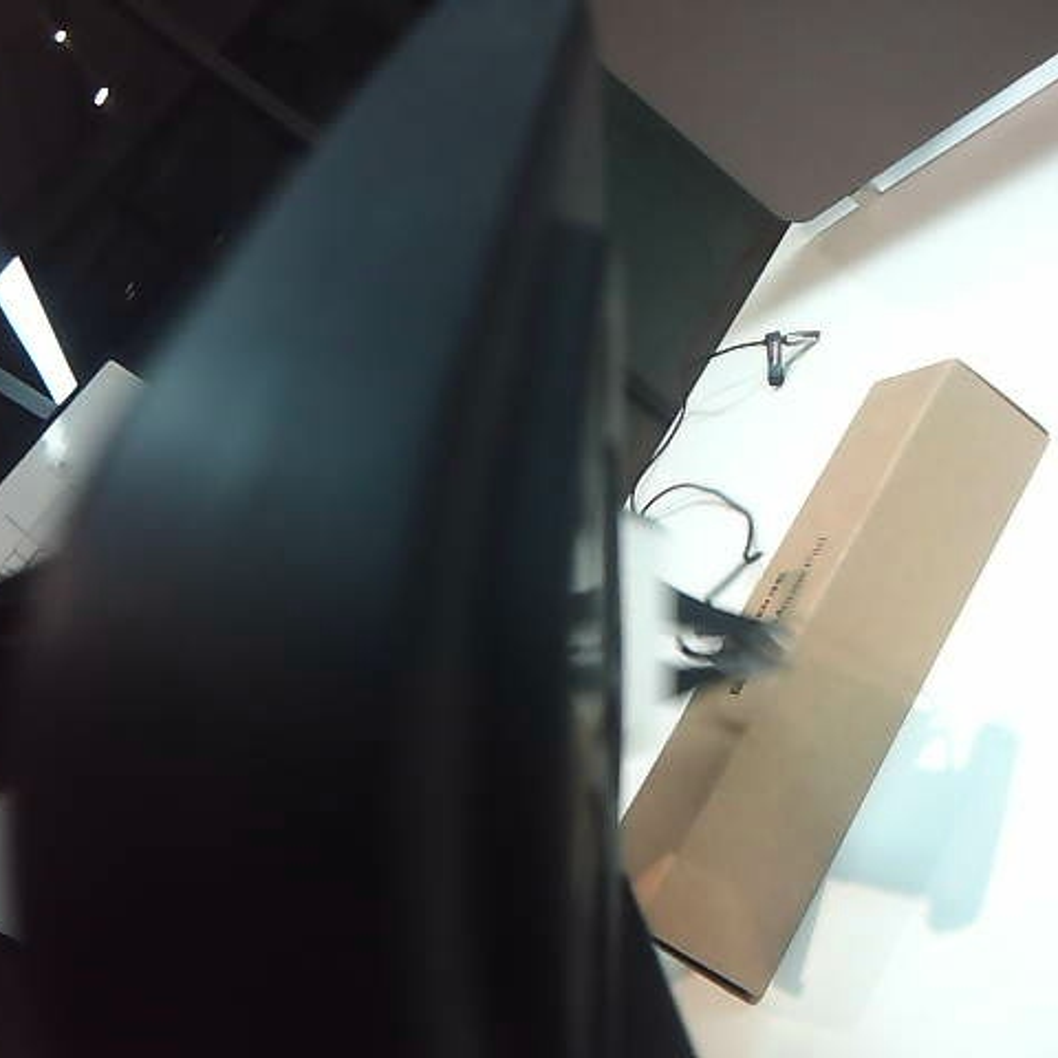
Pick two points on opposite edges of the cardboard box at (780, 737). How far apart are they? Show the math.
Physical size ≈ 28.8 cm
Opposite edges: (672, 948), (968, 372)
Size in the image = √((968 - 672)² + (948 - 372)²) = 648 px
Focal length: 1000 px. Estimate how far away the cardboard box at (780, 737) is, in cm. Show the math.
Depth = focal length · physical size / size in the image = 1000 · 28.8 / 648 = 44.4 cm
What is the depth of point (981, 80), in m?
0.782
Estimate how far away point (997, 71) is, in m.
0.767
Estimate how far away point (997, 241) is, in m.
0.678
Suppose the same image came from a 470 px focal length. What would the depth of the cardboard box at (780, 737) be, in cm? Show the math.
Depth = focal length · physical size / size in the image = 470 · 28.8 / 648 = 20.9 cm
